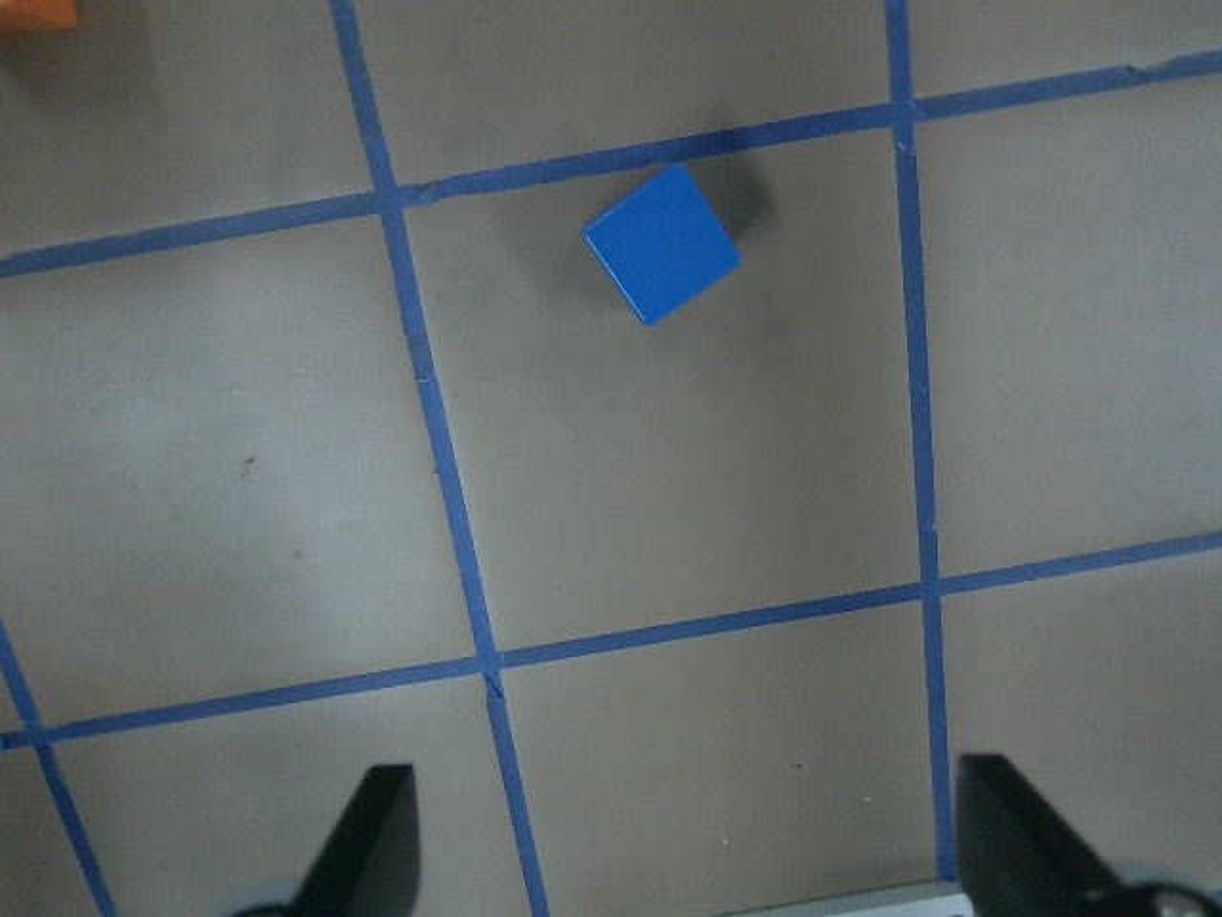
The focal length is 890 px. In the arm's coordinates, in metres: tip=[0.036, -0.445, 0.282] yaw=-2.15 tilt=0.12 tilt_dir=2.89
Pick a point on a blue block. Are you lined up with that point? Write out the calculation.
Blue block: at (663, 247)
Spot straight below the gripper: (617, 447)
Error right in the image ≈ 0.019 m
Error up in the image ≈ 0.096 m
Image right, in the arm's axes = (cos(yaw), sin(yaw)) = (cos(-2.15), sin(-2.15)) = (-0.547, -0.837)
Image up, in the arm's axes = (-sin(yaw), cos(yaw)) = (0.837, -0.547)
Move = error right × image right + error up × image up = 0.019 × (-0.547, -0.837) + 0.096 × (0.837, -0.547) = (0.070, -0.068) m
Target = tip + move = (0.036, -0.445) + (0.070, -0.068) = (0.106, -0.513) m
Length of the move = √(0.070² + (-0.068)²) = 0.098 m
Lined up (within 0.02 m)? 0.098 ≥ 0.02, so no
